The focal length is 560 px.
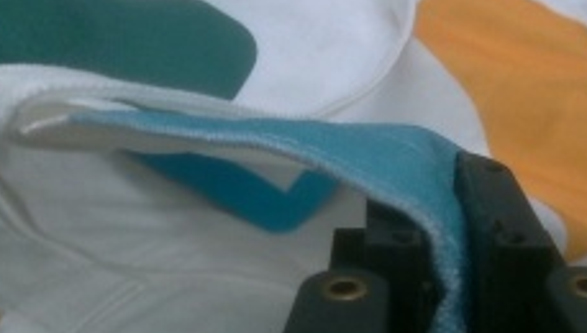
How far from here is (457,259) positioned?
0.274 feet

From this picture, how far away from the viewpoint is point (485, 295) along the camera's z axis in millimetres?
78

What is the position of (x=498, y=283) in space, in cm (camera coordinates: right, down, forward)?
(2.9, 1.7, 7.6)

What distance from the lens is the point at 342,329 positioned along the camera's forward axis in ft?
0.213

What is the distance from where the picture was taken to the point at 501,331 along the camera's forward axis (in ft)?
0.252

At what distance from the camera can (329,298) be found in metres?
0.071

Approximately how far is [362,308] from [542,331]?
0.026 metres

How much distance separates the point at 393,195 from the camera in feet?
0.295

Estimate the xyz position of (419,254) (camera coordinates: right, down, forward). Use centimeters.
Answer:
(1.8, 1.3, 8.0)

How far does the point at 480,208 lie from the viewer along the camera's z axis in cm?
8.5

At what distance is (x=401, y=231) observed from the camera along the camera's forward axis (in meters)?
0.084

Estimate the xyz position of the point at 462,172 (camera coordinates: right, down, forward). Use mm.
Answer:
(33, 1, 105)

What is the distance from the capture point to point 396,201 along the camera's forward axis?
0.090 meters
